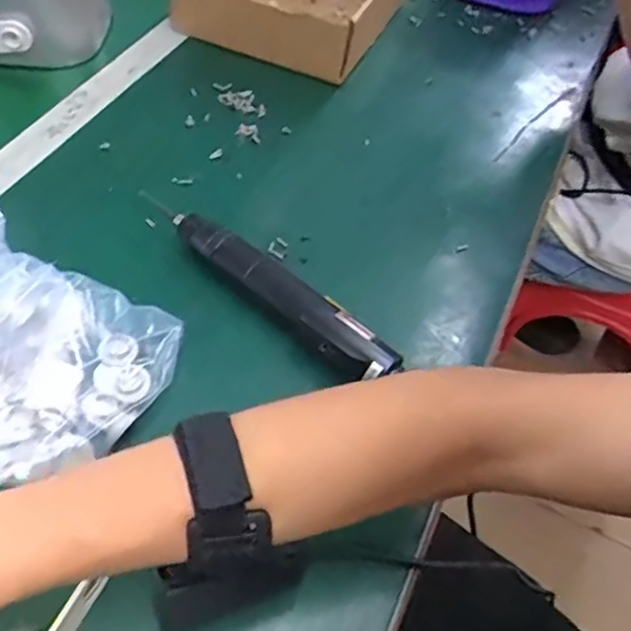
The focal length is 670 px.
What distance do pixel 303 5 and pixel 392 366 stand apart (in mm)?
476

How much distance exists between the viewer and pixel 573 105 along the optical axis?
2.206 ft

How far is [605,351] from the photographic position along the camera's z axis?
138.2cm

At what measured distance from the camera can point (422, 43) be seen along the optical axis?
0.691 meters

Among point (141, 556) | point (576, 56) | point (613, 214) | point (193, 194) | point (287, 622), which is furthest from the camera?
point (613, 214)

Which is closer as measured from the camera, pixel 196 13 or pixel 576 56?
pixel 196 13

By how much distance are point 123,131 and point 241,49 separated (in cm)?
17.2

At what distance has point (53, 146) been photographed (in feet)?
1.800

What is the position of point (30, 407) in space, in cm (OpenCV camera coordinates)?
(-17.2, 5.6, 39.8)

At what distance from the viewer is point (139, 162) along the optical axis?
55.9 centimetres

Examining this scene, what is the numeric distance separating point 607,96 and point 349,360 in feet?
1.749

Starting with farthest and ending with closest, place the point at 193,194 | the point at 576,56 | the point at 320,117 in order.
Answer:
the point at 576,56 → the point at 320,117 → the point at 193,194

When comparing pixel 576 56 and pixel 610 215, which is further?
pixel 610 215

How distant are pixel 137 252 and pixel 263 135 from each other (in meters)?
0.166

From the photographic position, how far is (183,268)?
499 mm

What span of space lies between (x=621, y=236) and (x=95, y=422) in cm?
65.2

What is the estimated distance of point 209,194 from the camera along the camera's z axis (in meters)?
0.542

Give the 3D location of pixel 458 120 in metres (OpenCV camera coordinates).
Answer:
(0.136, -0.186, 0.630)

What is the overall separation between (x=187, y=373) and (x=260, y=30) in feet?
1.187

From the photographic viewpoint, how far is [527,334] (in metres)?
1.149

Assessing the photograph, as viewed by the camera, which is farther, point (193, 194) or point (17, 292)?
point (193, 194)

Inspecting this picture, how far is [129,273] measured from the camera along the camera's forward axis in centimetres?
51.3

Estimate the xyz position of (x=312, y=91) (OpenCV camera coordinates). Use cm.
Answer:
(-0.3, -22.1, 64.6)
